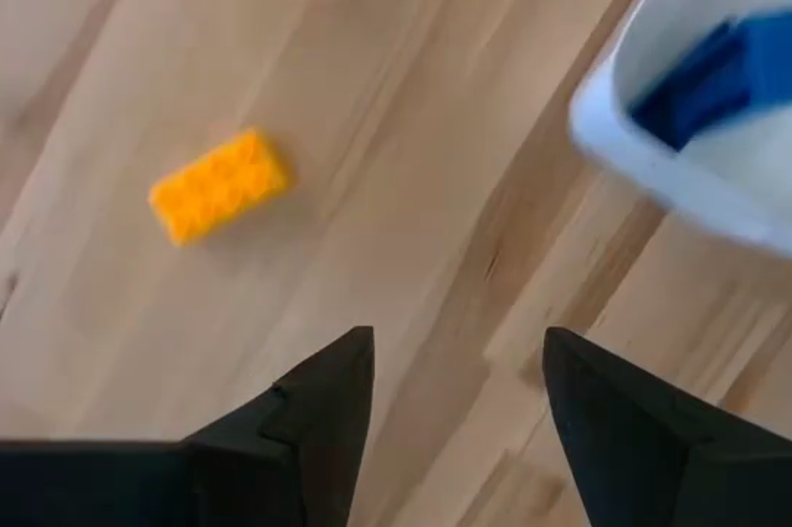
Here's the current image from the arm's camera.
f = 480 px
How far laterally do the gripper fingers have to travel to be aligned with the loose yellow brick? Answer in inches.
left 5
How far in the gripper's pointing direction does the loose yellow brick lie beyond the fingertips? Answer in inches. Digits only.
6
